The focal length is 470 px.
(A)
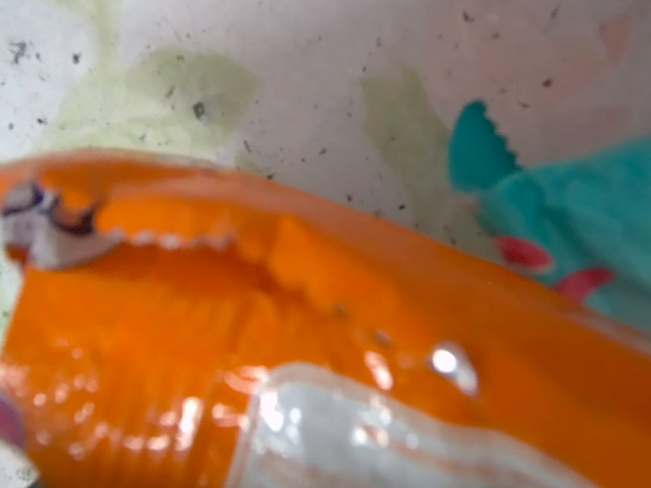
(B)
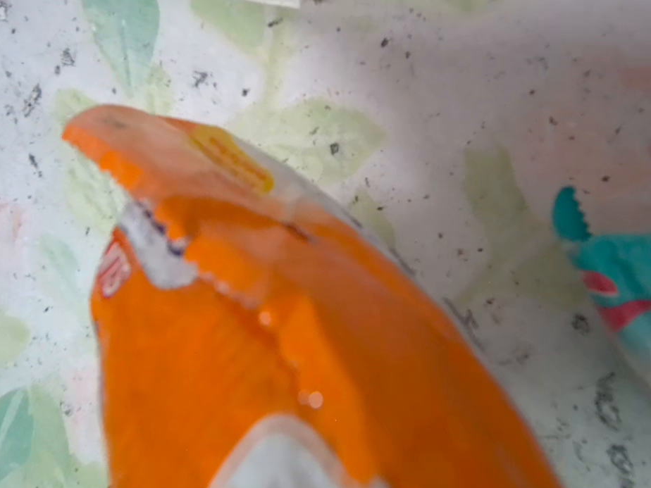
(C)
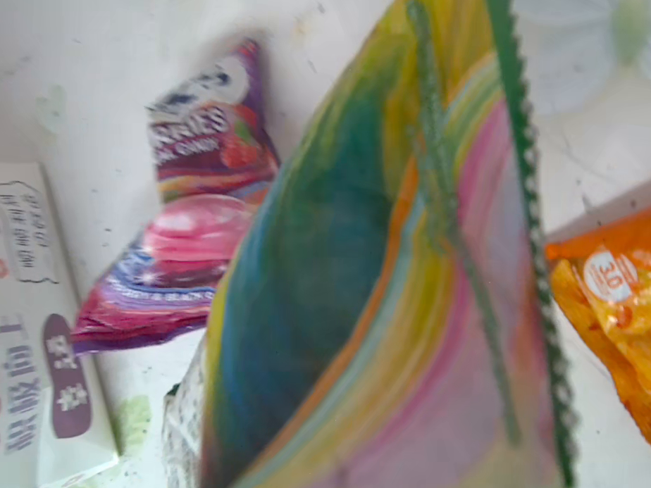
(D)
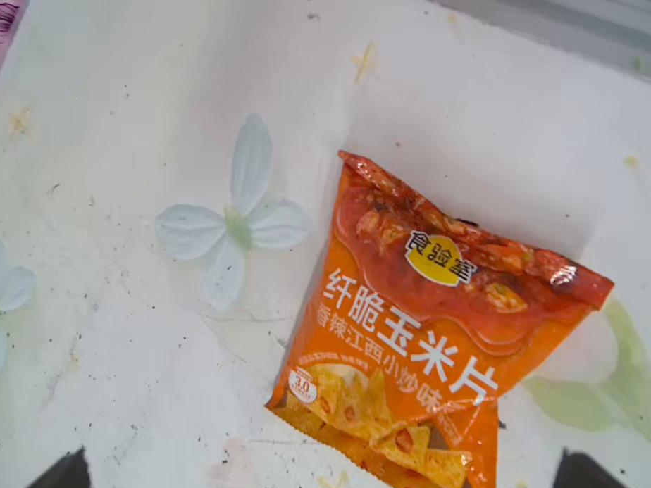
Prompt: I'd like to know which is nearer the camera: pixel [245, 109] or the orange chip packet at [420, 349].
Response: the orange chip packet at [420, 349]

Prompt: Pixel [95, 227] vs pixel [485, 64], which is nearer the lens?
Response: pixel [485, 64]

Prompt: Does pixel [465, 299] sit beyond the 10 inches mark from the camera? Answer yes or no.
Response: no

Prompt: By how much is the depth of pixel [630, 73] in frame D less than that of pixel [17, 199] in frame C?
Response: 3.3 inches

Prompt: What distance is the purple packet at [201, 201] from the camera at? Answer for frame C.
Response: 8.1 inches

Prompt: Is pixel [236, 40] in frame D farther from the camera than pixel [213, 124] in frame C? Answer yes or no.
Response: yes

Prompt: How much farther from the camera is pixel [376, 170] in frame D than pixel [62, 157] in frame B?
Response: 2.5 inches

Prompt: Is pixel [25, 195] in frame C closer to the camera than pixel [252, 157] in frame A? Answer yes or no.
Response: no

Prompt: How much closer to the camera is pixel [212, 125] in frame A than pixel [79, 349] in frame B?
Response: 2.7 inches

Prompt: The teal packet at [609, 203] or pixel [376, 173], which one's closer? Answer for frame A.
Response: the teal packet at [609, 203]

